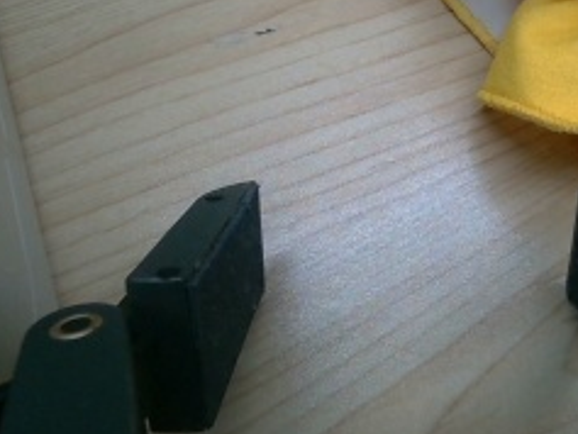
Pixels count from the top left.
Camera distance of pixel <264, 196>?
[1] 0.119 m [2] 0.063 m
1
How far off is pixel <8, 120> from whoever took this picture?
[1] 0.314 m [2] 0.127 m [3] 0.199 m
2
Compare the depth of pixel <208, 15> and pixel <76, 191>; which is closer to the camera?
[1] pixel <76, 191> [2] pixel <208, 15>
1
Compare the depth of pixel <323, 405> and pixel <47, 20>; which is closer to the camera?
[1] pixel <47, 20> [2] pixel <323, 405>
2
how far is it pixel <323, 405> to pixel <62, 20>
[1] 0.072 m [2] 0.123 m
2
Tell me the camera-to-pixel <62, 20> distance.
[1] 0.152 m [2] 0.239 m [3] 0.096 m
1
